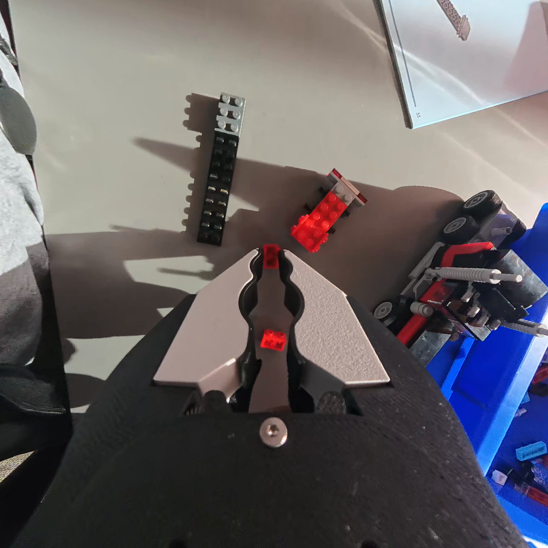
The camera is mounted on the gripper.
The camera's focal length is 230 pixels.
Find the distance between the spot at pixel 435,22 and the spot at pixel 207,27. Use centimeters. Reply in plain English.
That's roughly 16.2 centimeters.

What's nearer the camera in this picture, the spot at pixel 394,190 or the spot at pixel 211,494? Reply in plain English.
I'd say the spot at pixel 211,494.

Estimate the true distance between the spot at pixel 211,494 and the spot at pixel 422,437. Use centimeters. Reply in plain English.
About 4.8 centimeters, straight-line.

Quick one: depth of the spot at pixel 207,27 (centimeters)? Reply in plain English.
Looks like 15.0 centimeters.

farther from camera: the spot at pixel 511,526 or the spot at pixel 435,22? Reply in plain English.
It would be the spot at pixel 435,22.

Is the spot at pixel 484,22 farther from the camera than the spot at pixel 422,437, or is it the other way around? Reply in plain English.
My answer is the spot at pixel 484,22.

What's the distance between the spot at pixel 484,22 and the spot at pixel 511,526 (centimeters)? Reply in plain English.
About 28.9 centimeters.

